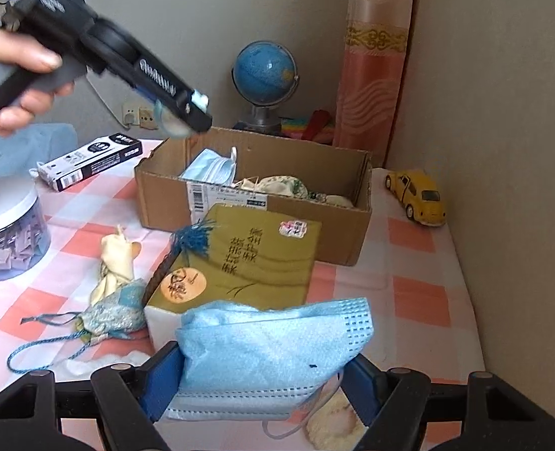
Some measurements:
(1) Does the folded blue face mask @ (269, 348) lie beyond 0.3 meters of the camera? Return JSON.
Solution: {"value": false}
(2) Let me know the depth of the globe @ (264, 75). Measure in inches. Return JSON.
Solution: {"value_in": 42.4}
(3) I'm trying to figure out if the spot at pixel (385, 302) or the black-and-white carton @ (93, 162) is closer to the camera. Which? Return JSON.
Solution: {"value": "spot at pixel (385, 302)"}
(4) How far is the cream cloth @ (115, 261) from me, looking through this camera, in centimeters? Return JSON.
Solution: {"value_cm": 29.5}
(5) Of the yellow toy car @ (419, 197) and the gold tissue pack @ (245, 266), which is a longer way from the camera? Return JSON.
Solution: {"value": "yellow toy car"}
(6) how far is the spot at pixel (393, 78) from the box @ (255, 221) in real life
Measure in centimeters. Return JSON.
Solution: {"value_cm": 71.6}
